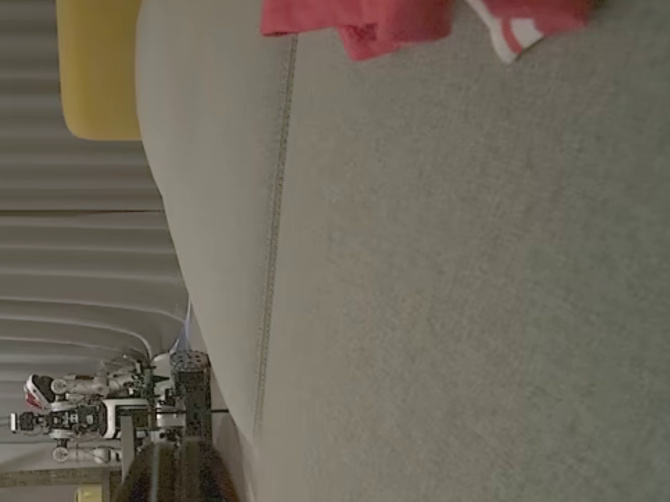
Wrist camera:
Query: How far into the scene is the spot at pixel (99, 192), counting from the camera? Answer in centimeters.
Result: 378.1 centimeters.
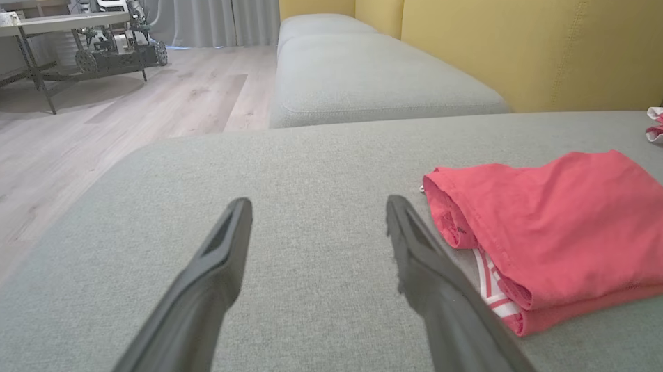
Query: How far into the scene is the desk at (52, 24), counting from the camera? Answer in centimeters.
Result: 157.9 centimeters.
